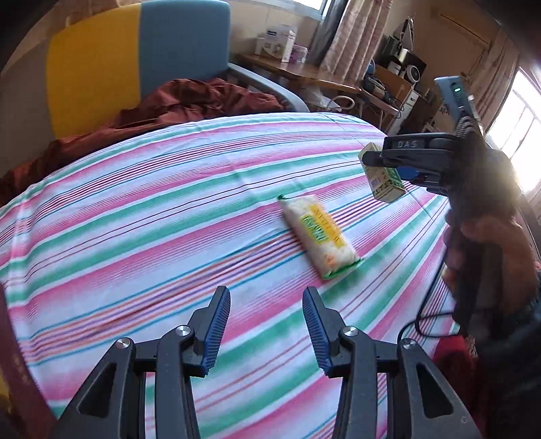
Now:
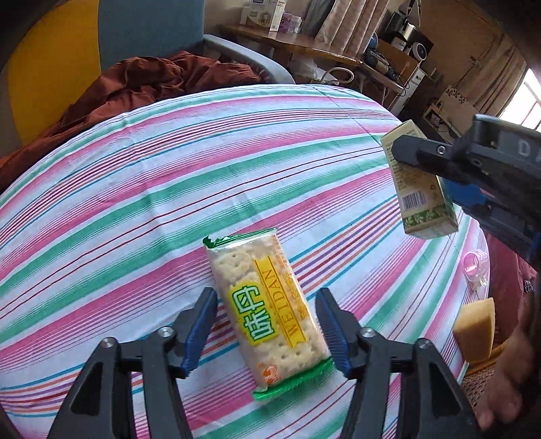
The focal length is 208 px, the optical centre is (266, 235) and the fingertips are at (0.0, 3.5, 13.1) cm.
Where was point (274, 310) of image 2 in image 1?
[325, 228]
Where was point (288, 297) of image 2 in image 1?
[330, 224]
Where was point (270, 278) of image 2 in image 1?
[321, 212]
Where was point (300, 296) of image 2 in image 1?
[336, 226]
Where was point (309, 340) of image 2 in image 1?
[346, 246]
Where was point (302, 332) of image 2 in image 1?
[341, 240]
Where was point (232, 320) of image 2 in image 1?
[302, 235]
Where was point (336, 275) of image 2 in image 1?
[353, 223]
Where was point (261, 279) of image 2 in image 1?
[314, 214]
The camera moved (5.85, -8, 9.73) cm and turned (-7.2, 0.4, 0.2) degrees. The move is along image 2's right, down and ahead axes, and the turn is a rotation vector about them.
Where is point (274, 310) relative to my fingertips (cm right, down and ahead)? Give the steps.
Match in image 1: (325, 228)
Lens distortion: small
With the camera's turn undone = (325, 228) rotated by (7.2, -0.4, -0.2) degrees = (324, 201)
Shift in y = 201 - 310 = -109 px
Pixels from centre = 201 - 235 = -34 px
Depth = (focal length · move down - pixels from centre · move ahead) / shift = (208 · (-8) - (-34) · 9.73) / (-109) = (-1664 - (-330.82)) / (-109) = -1333.18 / (-109) = 12.2 cm
Right of the camera ≈ 0.5 cm
Down from the camera ≈ 4.7 cm
Offset = (right, down, depth) - fingertips = (0.5, 4.7, 12.2) - (0.0, 3.5, 13.1) = (0.5, 1.2, -0.9) cm
If I closed now, would that point be between the fingertips? yes
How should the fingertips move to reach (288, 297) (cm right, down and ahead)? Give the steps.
Match in image 1: (330, 224)
Lens distortion: small
With the camera's turn undone = (330, 224) rotated by (7.2, -0.4, -0.2) degrees = (329, 197)
Shift in y = 197 - 297 = -100 px
Pixels from centre = 197 - 235 = -38 px
Depth = (focal length · move down - pixels from centre · move ahead) / shift = (208 · (-8) - (-38) · 9.73) / (-100) = (-1664 - (-369.74)) / (-100) = -1294.26 / (-100) = 12.9 cm
Right of the camera ≈ 1.5 cm
Down from the camera ≈ 4.0 cm
Offset = (right, down, depth) - fingertips = (1.5, 4.0, 12.9) - (0.0, 3.5, 13.1) = (1.5, 0.5, -0.2) cm
If I closed now, would that point be between the fingertips? yes
